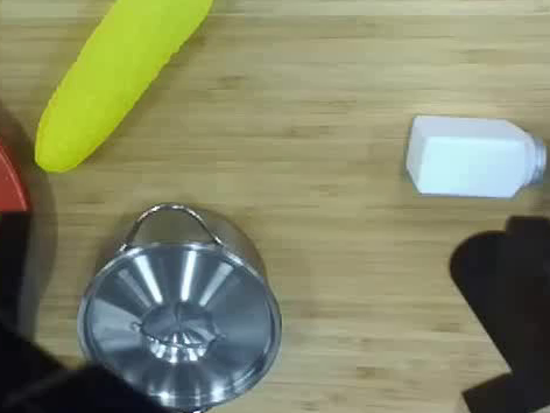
Is it point (404, 349) or point (444, 132) that's closer to the camera?
Answer:
Point (444, 132).
When you look at this picture and think about how far things are from the camera, which would you say is nearer, point (460, 323) or point (347, 50)?
Answer:
Point (347, 50).
How far is point (347, 50) located from point (444, 132)? Give it in millimetres. No need to be exact. Say it as you would aloud.
Answer:
Seventy-one millimetres.
How far from the camera would you say point (189, 331) is? Give it in millimetres. No need to be exact. Say it as you would aloud.
Answer:
Five hundred fifteen millimetres.
What's the depth of point (155, 200) in this frame? Give it in millimetres. No need to be exact. Say it as you would aloud.
Answer:
Five hundred forty-two millimetres.
